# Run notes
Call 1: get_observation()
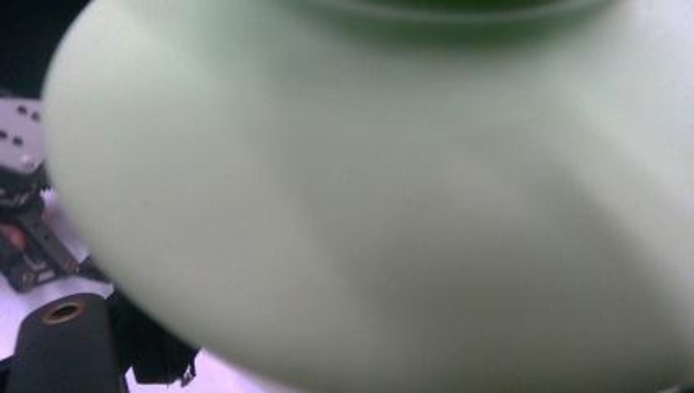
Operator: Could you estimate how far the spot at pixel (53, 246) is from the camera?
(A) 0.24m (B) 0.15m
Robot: A
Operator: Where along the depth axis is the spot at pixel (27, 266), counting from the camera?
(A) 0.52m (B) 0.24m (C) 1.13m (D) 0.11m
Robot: B
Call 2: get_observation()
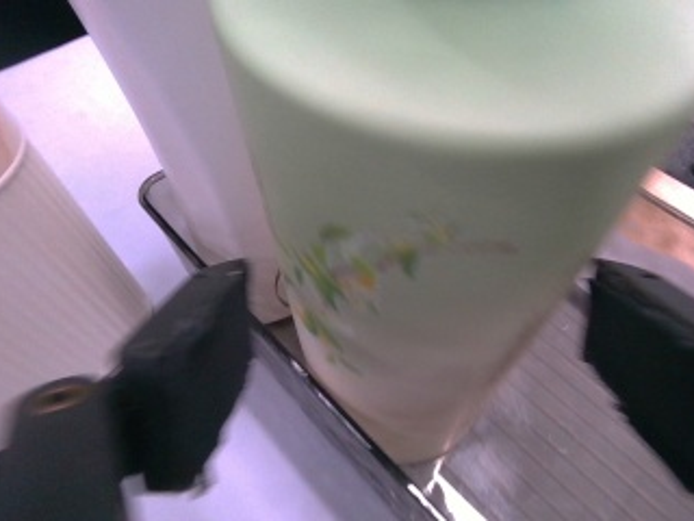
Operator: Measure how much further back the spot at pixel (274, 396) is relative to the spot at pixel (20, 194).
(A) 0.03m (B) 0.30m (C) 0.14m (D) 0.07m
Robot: D
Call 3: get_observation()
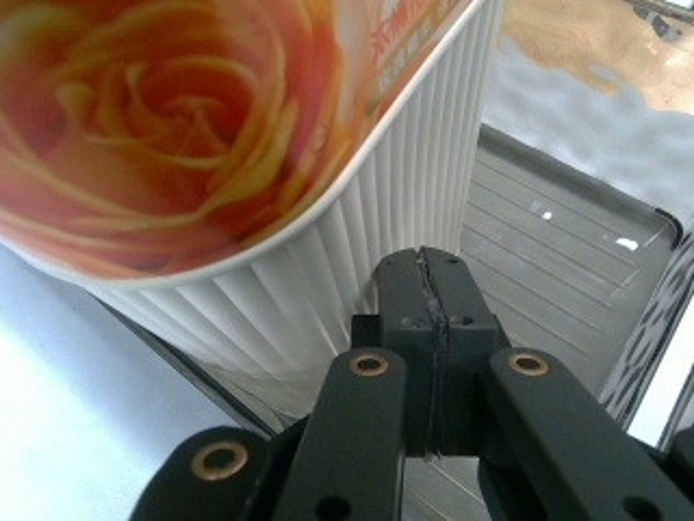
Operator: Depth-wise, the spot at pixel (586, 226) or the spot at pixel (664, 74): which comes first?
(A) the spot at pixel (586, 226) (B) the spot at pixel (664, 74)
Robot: B
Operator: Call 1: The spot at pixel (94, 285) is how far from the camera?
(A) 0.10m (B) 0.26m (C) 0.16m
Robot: B
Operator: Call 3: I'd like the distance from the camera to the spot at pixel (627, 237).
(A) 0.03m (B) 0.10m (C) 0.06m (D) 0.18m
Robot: D
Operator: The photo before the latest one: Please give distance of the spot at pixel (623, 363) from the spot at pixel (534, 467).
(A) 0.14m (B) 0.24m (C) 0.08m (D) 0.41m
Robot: A
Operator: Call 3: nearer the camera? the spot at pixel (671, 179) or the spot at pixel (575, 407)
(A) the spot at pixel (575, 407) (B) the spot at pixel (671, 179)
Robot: A
